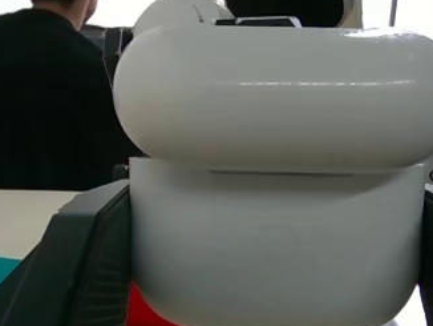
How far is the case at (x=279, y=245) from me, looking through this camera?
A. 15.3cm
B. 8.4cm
B
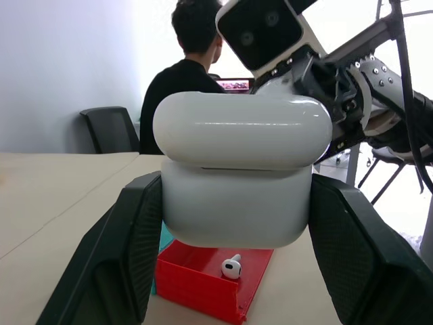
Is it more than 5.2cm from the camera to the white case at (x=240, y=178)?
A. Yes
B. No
A
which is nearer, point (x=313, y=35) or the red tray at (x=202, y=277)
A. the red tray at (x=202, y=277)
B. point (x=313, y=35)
B
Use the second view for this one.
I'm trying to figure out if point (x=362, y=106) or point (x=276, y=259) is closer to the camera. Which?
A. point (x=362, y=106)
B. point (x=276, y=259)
A
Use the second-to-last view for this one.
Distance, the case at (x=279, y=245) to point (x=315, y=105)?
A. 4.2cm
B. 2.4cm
B
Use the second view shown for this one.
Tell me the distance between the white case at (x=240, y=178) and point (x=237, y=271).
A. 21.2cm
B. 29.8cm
A
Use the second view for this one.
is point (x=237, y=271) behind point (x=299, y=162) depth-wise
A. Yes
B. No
A
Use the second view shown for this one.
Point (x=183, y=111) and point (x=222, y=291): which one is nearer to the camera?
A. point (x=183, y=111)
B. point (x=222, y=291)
A
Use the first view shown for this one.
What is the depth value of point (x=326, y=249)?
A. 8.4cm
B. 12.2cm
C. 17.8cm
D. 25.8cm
A
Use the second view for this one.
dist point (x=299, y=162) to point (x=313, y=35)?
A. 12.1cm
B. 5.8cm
A
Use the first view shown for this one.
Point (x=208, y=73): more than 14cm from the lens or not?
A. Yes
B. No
B
